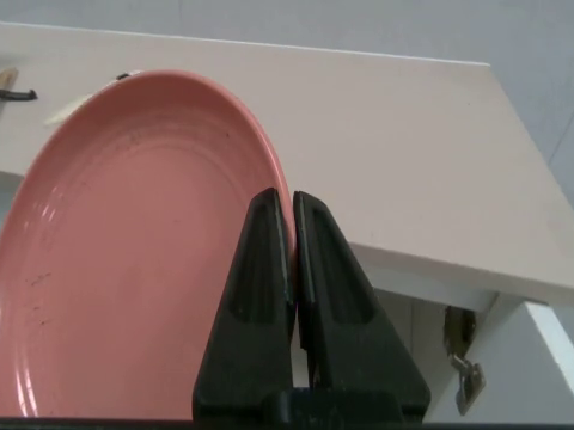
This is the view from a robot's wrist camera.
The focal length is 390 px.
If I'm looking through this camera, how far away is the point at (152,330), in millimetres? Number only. 164
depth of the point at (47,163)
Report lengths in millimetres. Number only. 194
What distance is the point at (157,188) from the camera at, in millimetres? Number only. 179
